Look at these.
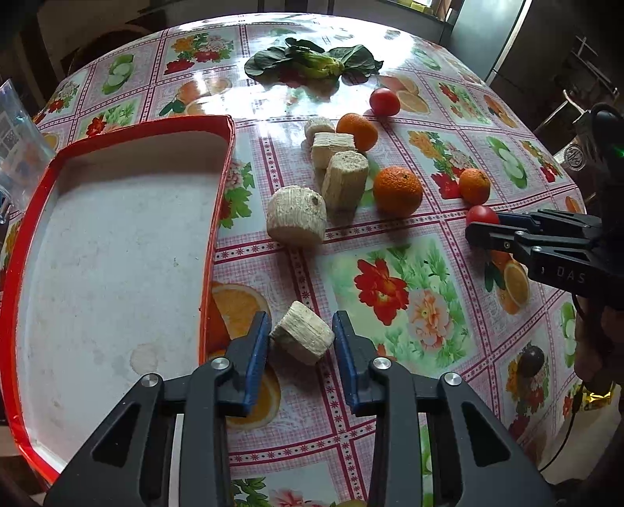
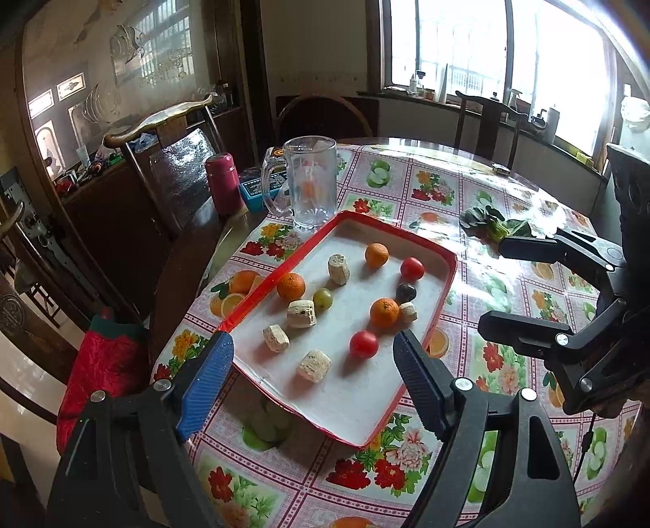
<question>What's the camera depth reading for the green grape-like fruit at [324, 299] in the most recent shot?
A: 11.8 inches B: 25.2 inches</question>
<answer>A</answer>
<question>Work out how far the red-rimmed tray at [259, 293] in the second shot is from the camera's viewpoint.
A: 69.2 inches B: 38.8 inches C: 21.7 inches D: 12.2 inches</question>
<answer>D</answer>
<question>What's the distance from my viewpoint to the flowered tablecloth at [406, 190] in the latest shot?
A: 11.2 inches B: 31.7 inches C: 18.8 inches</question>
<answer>C</answer>
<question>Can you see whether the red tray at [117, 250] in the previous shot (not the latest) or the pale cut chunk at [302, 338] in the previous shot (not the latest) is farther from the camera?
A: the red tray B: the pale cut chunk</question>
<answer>A</answer>
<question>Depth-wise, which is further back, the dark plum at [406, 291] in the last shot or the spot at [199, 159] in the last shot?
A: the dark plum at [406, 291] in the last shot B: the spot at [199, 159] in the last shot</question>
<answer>B</answer>
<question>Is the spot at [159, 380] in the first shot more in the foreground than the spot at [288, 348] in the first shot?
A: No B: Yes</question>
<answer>B</answer>
